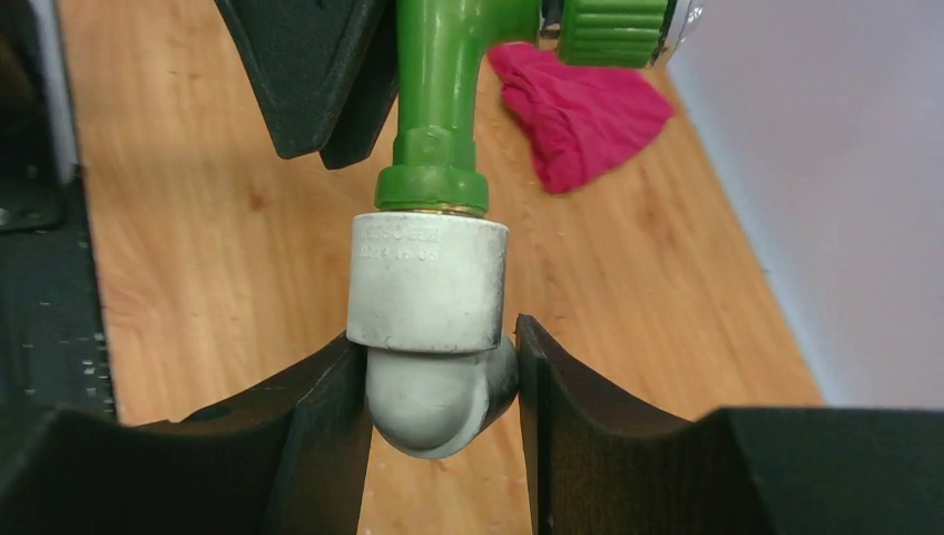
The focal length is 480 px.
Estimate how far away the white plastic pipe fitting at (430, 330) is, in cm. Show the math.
Actual size ≈ 5.7 cm
Edge pixels: (423, 213), (439, 457)
Apparent size = sqrt((439 - 423)^2 + (457 - 213)^2) = 245 px
Distance = focal length * actual size / apparent size = 480 * 5.7 / 245 = 11.2 cm
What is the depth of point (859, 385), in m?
0.579
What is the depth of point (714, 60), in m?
0.663
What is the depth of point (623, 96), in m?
0.604
